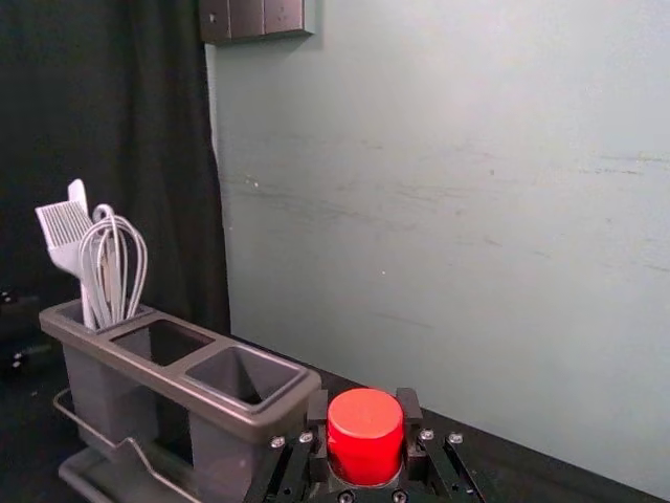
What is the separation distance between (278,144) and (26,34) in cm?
45.6

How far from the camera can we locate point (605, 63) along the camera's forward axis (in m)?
0.545

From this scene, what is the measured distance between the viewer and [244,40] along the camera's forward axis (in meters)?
0.817

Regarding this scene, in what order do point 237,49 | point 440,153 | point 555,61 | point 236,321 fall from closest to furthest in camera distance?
point 555,61
point 440,153
point 237,49
point 236,321

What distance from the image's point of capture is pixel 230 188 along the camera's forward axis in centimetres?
96.7

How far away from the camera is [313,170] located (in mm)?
832

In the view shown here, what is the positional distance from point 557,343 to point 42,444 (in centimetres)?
70.3

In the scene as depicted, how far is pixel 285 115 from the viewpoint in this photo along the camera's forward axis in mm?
836

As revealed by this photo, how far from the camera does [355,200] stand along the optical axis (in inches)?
31.45

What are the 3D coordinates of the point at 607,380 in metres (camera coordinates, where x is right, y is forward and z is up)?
(0.428, 0.639, -0.201)

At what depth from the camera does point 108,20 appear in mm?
756

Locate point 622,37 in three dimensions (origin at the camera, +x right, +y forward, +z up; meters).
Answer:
(0.373, 0.530, 0.279)

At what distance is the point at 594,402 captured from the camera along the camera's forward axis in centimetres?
65.9

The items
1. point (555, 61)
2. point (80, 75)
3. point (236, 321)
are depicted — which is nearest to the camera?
point (555, 61)

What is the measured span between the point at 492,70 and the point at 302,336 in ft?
2.170

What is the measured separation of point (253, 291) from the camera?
101.0 centimetres

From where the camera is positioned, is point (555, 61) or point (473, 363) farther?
point (473, 363)

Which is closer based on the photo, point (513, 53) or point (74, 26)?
point (513, 53)

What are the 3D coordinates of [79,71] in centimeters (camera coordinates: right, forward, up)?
(-46.6, 74.6, 33.1)

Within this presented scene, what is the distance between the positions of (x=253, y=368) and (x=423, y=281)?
534mm

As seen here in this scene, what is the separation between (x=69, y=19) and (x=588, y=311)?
3.263ft

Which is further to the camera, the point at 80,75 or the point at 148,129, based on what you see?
the point at 148,129

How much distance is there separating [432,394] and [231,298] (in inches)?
21.35
